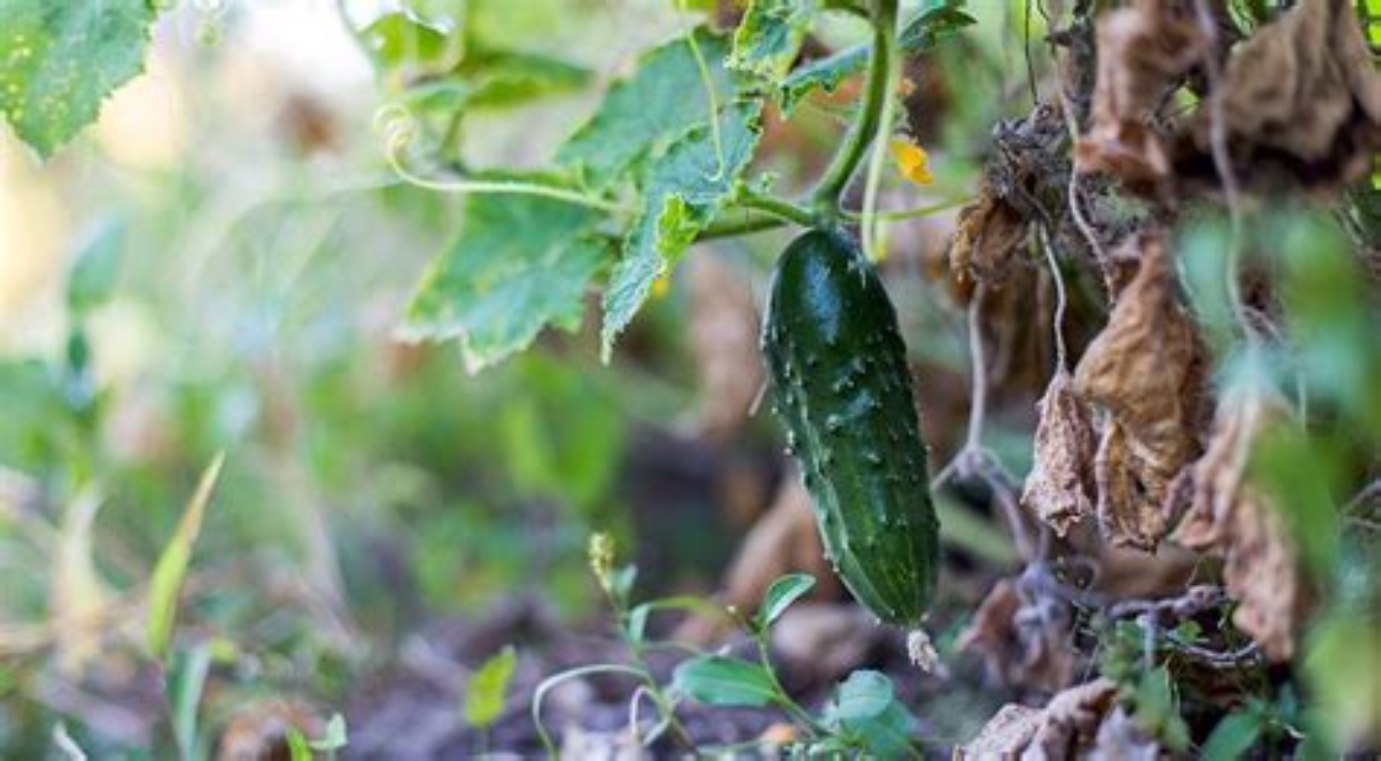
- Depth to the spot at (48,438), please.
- 1126 millimeters
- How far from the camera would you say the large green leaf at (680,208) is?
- 723 millimeters
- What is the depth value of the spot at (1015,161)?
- 744 millimeters
